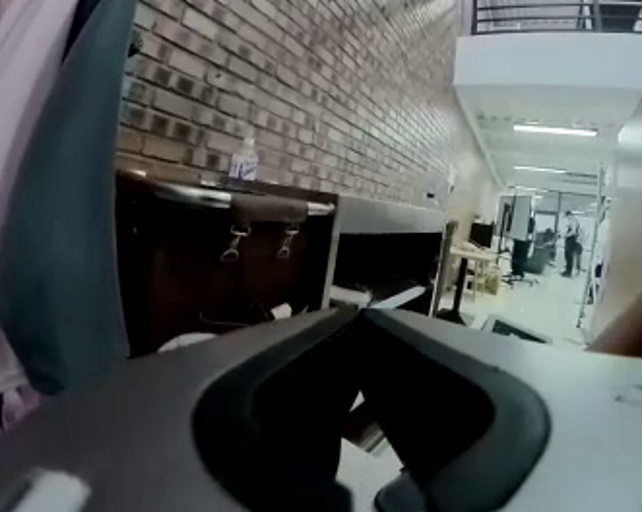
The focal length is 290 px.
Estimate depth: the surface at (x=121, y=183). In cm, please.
Around 43 centimetres.
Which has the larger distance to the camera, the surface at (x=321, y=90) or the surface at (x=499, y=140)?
The surface at (x=499, y=140).
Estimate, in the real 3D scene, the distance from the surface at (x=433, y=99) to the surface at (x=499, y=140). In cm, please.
Around 276 centimetres.
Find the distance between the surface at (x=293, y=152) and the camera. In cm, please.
Around 108 centimetres.
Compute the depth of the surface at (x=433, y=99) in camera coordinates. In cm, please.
Around 221 centimetres.
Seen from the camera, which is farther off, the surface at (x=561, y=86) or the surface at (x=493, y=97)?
The surface at (x=493, y=97).
